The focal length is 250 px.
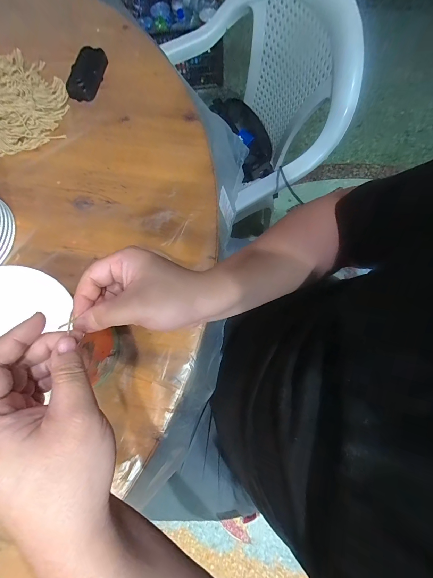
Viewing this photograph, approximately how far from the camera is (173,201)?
1.389 feet

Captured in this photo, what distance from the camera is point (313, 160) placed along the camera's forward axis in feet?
2.025

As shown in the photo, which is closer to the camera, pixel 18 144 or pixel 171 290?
pixel 171 290

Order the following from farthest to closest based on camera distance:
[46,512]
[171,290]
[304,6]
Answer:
[304,6] → [171,290] → [46,512]

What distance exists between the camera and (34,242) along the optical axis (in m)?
0.403

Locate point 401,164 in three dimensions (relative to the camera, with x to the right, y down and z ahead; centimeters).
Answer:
(96.9, -65.0, 132.4)

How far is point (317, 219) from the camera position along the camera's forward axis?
0.337 meters

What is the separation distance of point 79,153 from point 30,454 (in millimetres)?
459

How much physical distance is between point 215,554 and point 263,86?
1.581 m

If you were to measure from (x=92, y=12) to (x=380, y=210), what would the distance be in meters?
0.669

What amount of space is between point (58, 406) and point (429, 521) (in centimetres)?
24.6

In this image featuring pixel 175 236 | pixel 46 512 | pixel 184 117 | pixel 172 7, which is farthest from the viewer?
pixel 172 7

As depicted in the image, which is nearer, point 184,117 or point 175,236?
point 175,236

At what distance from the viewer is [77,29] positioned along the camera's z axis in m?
0.500

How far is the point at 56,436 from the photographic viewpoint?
0.517 feet

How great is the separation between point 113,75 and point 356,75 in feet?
1.646

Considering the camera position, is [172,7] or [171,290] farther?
[172,7]

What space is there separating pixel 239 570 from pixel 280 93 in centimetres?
159.1

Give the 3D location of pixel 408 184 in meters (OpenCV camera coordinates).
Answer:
(0.235, -0.127, 0.309)

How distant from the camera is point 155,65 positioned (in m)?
0.460

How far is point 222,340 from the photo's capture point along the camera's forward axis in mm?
413

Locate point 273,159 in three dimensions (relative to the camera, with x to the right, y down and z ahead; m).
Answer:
(0.186, -0.424, 0.826)

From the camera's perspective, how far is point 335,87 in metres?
0.570
